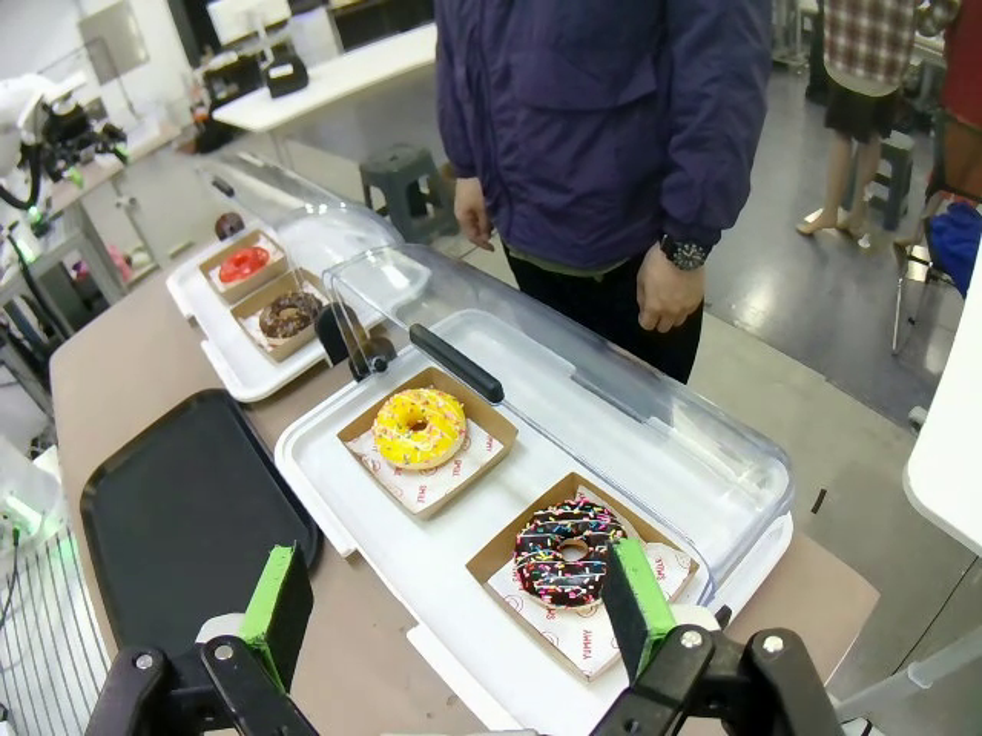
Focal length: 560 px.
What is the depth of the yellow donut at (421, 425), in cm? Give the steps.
True span ~ 9.3 cm
Opposite edges: (373, 433), (465, 426)
Apparent span = sqrt((465 - 373)**2 + (433 - 426)**2) = 92 px
Depth = focal length * true span / apparent span = 560 * 9.3 / 92 = 56.6 cm
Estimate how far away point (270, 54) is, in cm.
328.8
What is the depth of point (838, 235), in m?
2.09
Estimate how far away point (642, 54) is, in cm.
47.7
